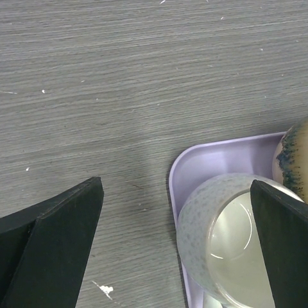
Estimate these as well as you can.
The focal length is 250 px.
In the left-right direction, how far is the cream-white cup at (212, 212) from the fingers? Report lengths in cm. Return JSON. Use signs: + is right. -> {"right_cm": 2.2}
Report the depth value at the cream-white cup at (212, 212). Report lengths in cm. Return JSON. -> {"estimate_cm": 15.5}
